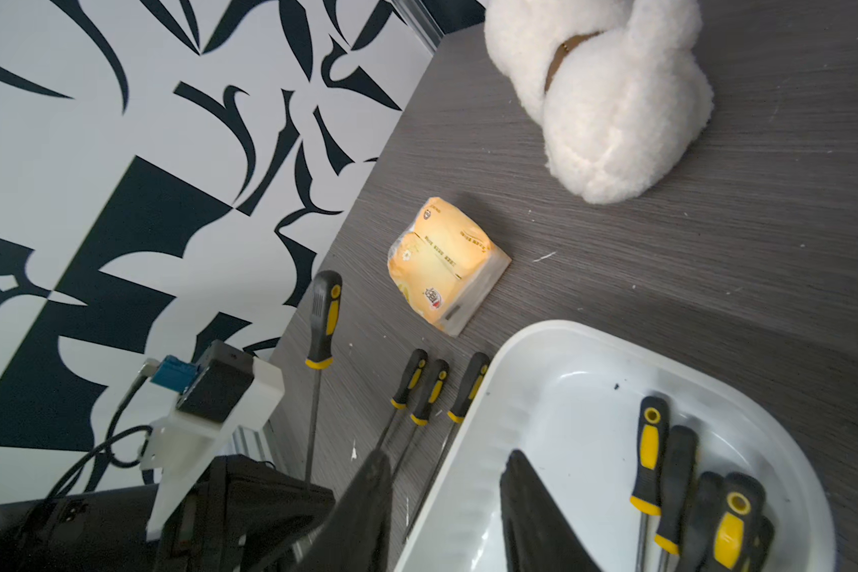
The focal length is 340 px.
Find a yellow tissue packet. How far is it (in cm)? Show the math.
Position in the image: (447, 264)
Edges: (412, 307), (476, 224)
Apparent size = √((476 − 412)² + (307 − 224)²) = 105 px
Real size ≈ 10.2 cm
Distance = focal length × real size ÷ apparent size = 340 × 10.2 ÷ 105 = 33.0 cm
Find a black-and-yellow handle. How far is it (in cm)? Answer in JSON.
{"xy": [656, 415], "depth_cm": 20.5}
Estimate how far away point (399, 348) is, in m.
0.41
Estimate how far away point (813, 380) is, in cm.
18.1
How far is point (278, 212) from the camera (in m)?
0.62
